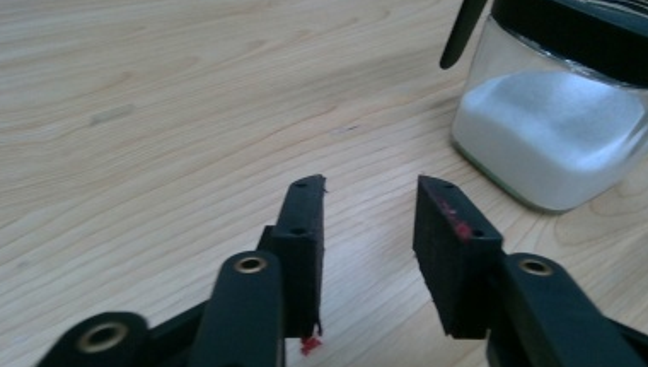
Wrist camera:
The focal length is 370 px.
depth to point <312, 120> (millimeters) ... 206
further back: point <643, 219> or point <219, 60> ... point <219, 60>
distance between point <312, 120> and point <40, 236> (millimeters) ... 134
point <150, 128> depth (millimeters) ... 197
